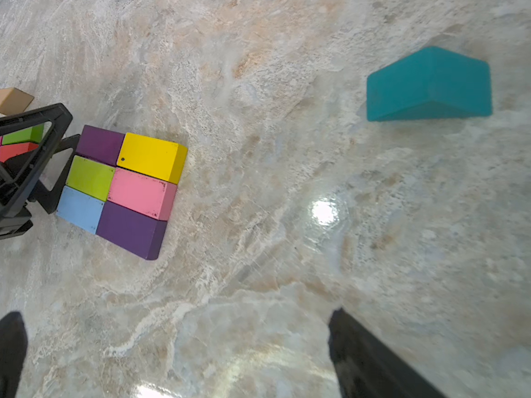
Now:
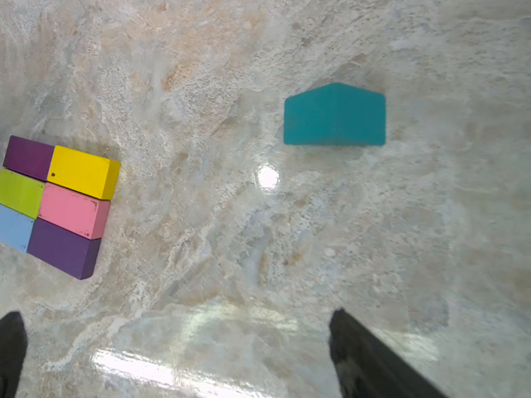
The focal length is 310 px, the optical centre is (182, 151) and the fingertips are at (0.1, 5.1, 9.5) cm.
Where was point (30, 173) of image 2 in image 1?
[101, 159]
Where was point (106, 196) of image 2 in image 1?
[173, 179]
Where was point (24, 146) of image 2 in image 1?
[97, 134]
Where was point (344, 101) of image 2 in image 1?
[442, 64]
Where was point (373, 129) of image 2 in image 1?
[476, 97]
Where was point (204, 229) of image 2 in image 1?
[278, 211]
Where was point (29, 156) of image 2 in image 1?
[101, 143]
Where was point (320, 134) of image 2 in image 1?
[413, 101]
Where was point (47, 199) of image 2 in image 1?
[116, 183]
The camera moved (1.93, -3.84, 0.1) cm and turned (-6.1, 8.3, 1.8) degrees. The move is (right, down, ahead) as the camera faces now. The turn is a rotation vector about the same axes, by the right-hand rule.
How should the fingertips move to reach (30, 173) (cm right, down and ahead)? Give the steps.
In image 1: (101, 159)
Lens distortion: small
Without the rotation = (101, 159) rotated by (6.1, -8.3, -1.8) degrees = (50, 129)
Shift in y = 129 - 173 = -44 px
Pixels from centre = 129 - 151 = -22 px
Depth = (focal length * move down - pixels from centre * move ahead) / shift = (310 * (-3.84) - (-22) * 0.1) / (-44) = (-1190.4 - (-2.2)) / (-44) = -1188.2 / (-44) = 27.0 cm
Right of the camera = (x - centre x) * depth / focal length = (30 - 182) * 27.0 / 310 = -13.2 cm
Down from the camera = (y - centre y) * depth / focal length = (173 - 151) * 27.0 / 310 = 1.9 cm
From the fingertips = (right, down, depth) - fingertips = (-13.2, 1.9, 27.0) - (0.1, 5.1, 9.5) = (-13.3, -3.2, 17.5) cm
Between the fingers? no
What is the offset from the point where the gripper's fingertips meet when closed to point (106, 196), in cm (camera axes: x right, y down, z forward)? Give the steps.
In image 1: (173, 179)
Lens distortion: small
Without the rotation = (173, 179) rotated by (6.1, -8.3, -1.8) degrees = (128, 147)
Shift in y = 147 - 196 = -49 px
Pixels from centre = 147 - 151 = -4 px
Depth = (focal length * move down - pixels from centre * move ahead) / shift = (310 * (-3.84) - (-4) * 0.1) / (-49) = (-1190.4 - (-0.4)) / (-49) = -1190 / (-49) = 24.3 cm
Right of the camera ~ -5.9 cm
Down from the camera ~ 3.3 cm
From the fingertips = (right, down, depth) - fingertips = (-5.9, 3.3, 24.3) - (0.1, 5.1, 9.5) = (-6.0, -1.8, 14.8) cm
Between the fingers? no
